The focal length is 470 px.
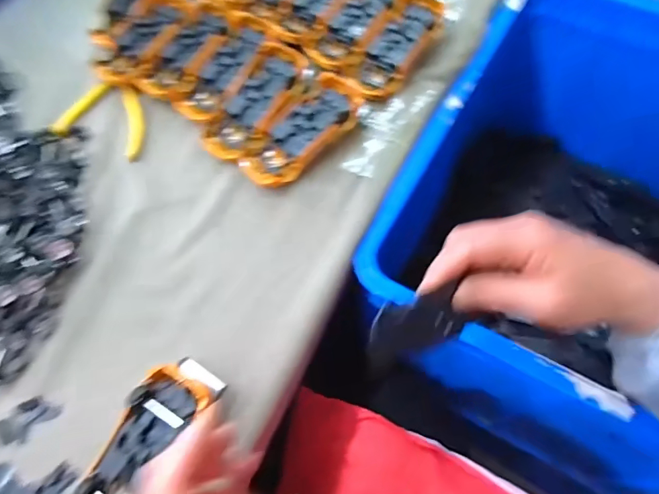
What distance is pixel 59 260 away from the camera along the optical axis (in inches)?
16.38

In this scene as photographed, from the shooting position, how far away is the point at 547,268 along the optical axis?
0.280 meters

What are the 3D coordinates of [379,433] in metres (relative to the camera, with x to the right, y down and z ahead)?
(0.051, 0.192, 0.479)

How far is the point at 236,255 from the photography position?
0.429m

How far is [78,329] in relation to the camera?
399 millimetres

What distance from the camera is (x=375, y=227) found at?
17.12 inches

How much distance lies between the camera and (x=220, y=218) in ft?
1.459

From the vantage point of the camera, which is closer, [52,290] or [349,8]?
[52,290]

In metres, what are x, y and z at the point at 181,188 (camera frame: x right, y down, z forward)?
(-0.146, -0.058, 0.459)

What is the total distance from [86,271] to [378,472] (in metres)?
0.341

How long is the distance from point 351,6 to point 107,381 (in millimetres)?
443

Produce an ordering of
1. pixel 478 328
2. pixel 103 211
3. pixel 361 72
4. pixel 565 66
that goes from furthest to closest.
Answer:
pixel 565 66, pixel 361 72, pixel 103 211, pixel 478 328

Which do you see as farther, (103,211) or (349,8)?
(349,8)

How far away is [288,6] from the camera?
1.730 ft

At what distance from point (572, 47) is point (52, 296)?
0.791 meters

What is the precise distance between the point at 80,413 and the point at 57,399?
2.6cm

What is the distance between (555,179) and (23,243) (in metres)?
0.687

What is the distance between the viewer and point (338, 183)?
457 mm

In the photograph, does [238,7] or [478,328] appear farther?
[238,7]

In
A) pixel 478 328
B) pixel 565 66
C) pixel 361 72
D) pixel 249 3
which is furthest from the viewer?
pixel 565 66

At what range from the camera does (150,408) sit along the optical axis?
34.1 cm

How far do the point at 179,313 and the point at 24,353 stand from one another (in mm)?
133

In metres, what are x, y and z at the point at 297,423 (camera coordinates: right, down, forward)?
(-0.038, 0.206, 0.543)
